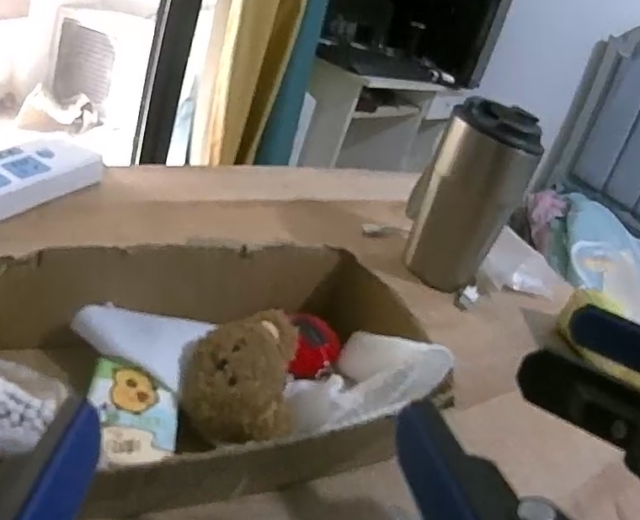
Prompt: Could you estimate how far the surface at (162, 121) is from the camera in feet? A rough figure will do. Say it as you would aloud.
Response: four feet

Prompt: Distance of the surface at (124, 137) from the lens in feet? A rough figure will do. Say it as you would aloud.
Response: seven feet

Prompt: Compute the depth difference, the surface at (289, 216) minus the surface at (175, 465). Answer in feet. A rough figure will do. Say it as you would aloud.
Response: one foot

Prompt: Depth to the surface at (85, 69), please. Answer in feet. A rough figure will do. Say it as you would aloud.
Response: seven feet

Prompt: Which would the camera see as farther away: the surface at (541, 96) or the surface at (88, 282)?
Response: the surface at (541, 96)

